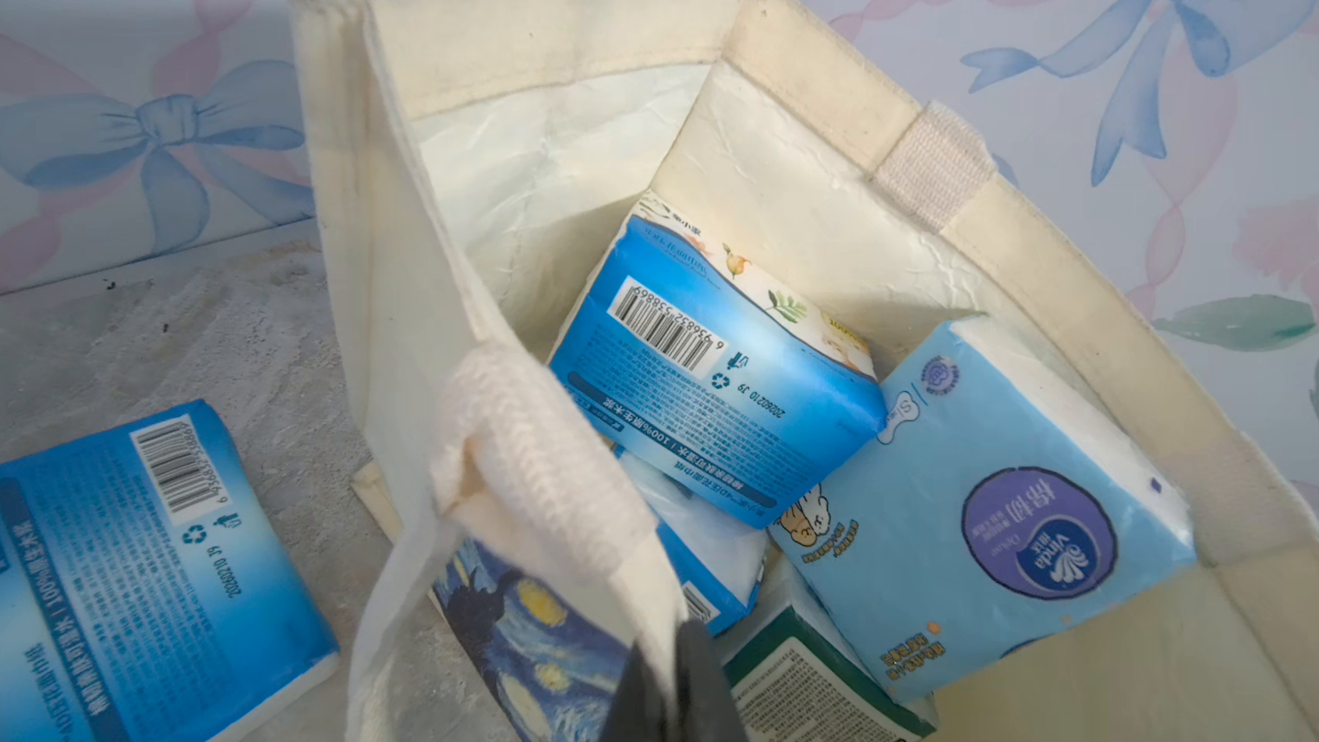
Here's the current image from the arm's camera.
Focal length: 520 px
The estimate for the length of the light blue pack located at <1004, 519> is 0.14 m.
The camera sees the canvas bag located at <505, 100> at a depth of 0.14 m.
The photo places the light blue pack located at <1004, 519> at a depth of 0.20 m.
